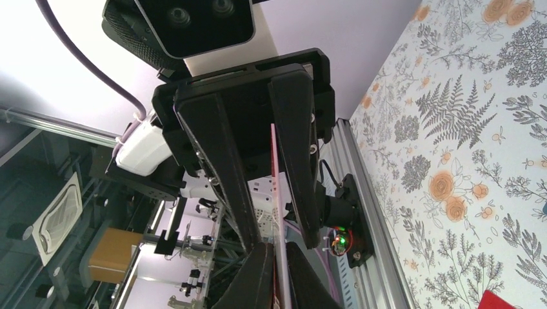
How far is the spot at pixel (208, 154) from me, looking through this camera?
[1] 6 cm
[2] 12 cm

2

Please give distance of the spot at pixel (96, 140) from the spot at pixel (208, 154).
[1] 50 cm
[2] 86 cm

2

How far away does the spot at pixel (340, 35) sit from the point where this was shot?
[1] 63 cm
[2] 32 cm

1

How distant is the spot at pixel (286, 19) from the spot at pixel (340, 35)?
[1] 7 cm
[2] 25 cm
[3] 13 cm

3

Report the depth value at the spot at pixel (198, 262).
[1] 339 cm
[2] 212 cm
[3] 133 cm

1

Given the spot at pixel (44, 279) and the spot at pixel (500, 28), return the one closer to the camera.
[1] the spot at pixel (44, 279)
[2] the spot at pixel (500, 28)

2

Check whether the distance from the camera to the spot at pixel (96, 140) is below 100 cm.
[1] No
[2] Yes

2

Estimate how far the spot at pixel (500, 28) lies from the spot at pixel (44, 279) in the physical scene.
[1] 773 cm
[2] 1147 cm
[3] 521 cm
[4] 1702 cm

3

